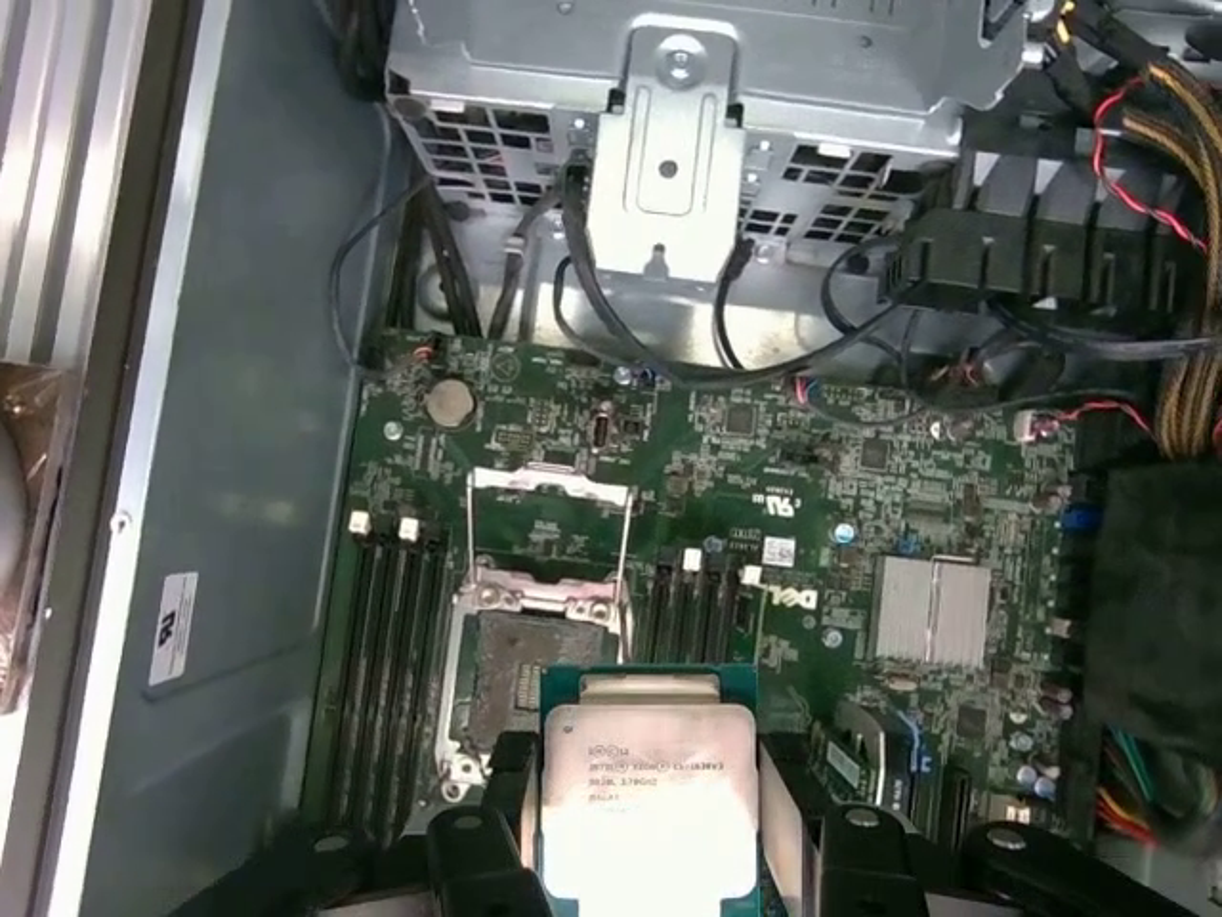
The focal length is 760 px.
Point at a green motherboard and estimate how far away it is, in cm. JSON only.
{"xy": [871, 564], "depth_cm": 31.6}
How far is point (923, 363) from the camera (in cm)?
32.7
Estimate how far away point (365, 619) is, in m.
0.317
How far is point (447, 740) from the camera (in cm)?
31.2
